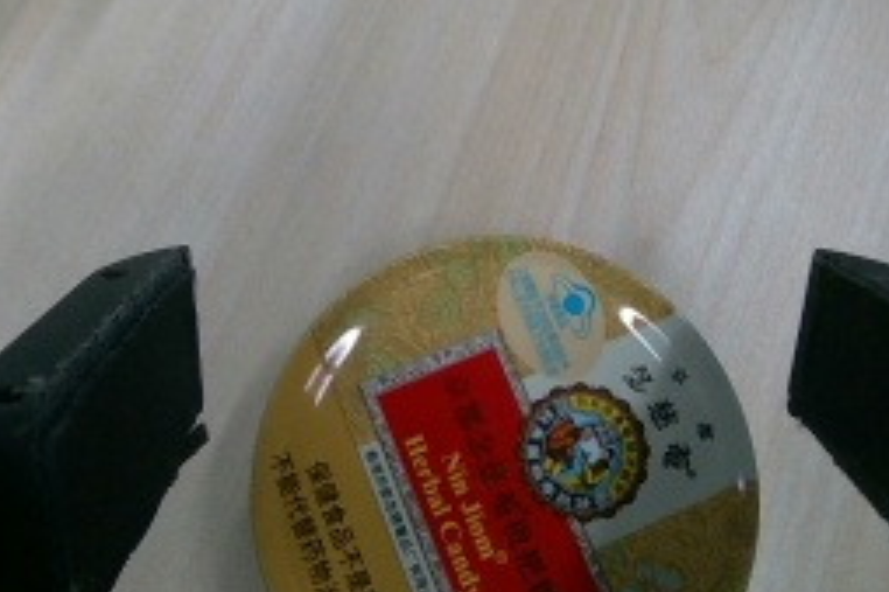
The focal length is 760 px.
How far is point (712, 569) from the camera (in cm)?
10.3
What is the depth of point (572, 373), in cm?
10.8
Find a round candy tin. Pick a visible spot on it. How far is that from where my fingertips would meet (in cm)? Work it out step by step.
Where the fingertips would meet: at (495, 292), depth ≈ 11.4 cm
Round candy tin: at (512, 460), depth ≈ 10.5 cm
Forward = object depth - fingertip depth = 10.5 - 11.4 = -0.9 cm
Right of the fingertips ≈ 0.2 cm
Down from the fingertips ≈ 2.3 cm
Distance = √(forward² + right² + down²) = √((-0.9)² + 0.2² + 2.3²) = 2.5 cm
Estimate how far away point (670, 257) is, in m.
0.138
